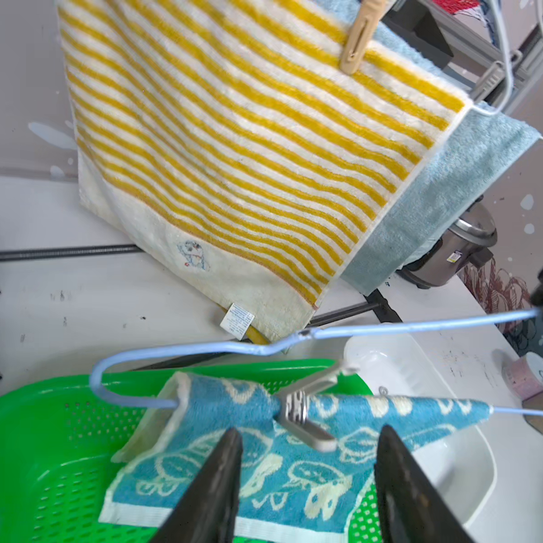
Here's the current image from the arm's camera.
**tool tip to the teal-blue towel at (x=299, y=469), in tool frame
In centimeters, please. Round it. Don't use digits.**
left by one centimetre, down by fourteen centimetres, forward by eight centimetres

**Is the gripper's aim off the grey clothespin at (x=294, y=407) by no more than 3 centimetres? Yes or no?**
no

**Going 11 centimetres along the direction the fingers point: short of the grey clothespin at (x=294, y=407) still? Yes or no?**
no

